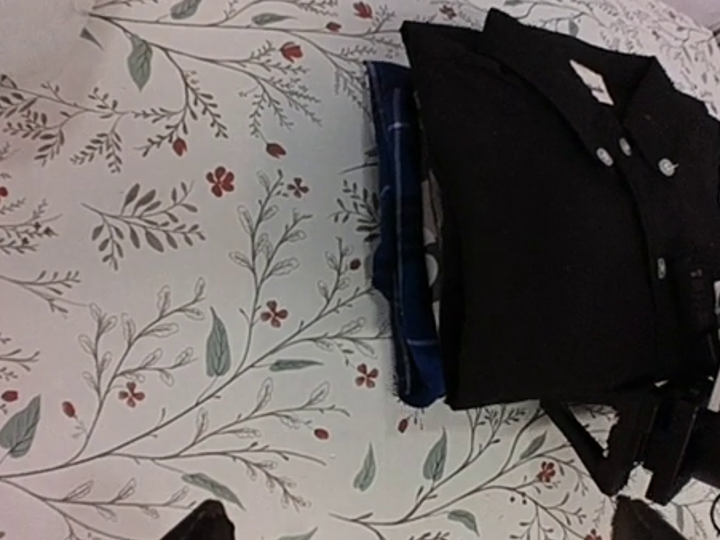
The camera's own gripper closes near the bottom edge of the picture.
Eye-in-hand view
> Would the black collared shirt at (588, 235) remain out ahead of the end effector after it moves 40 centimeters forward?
no
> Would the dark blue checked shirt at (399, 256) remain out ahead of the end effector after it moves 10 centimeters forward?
yes
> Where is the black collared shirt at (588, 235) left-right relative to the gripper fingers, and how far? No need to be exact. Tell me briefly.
Estimate: 9 centimeters to the right.
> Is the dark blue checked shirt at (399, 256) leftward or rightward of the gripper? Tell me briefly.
Left, that's it.
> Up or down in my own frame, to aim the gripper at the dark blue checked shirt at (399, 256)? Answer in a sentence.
Move down.
